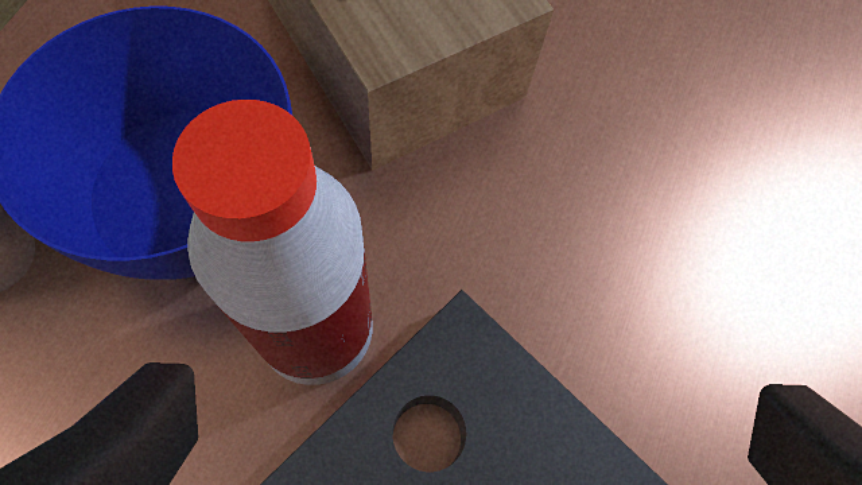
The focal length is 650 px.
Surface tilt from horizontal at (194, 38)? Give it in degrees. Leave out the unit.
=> 83
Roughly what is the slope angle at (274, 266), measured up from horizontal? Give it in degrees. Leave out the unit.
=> 69
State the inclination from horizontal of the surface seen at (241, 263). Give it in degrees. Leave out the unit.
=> 69
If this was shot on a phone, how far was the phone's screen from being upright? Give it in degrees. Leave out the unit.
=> 68
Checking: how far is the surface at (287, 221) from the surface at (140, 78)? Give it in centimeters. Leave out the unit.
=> 18.5
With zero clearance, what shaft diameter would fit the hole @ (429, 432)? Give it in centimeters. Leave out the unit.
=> 2.8
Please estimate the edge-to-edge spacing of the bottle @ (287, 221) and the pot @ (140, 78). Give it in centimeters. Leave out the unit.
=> 0.7
